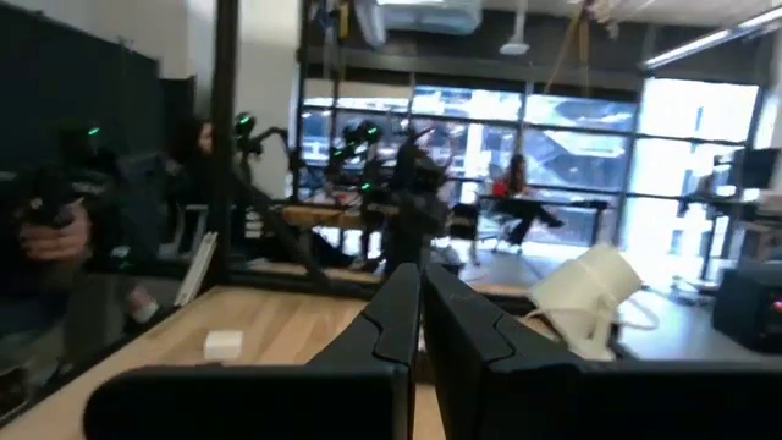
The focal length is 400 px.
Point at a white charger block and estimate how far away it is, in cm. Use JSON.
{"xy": [224, 340], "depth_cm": 53.4}
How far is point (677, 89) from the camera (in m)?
3.810
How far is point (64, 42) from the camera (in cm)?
250.4
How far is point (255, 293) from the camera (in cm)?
77.5
